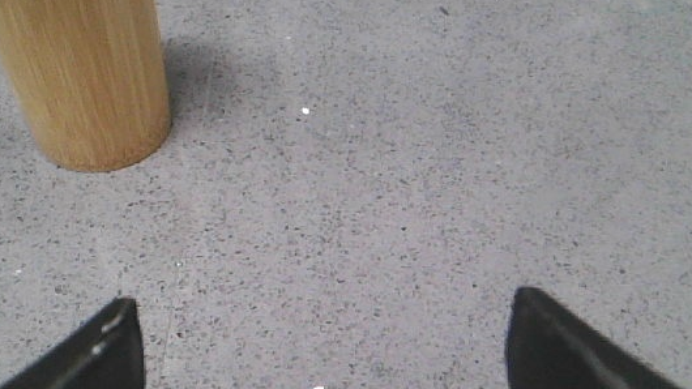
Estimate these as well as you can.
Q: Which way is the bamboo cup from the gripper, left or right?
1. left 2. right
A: 1.
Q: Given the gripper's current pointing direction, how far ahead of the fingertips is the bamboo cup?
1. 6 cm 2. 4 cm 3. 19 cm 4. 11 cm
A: 3.
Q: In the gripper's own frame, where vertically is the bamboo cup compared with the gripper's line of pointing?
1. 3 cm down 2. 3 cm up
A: 2.
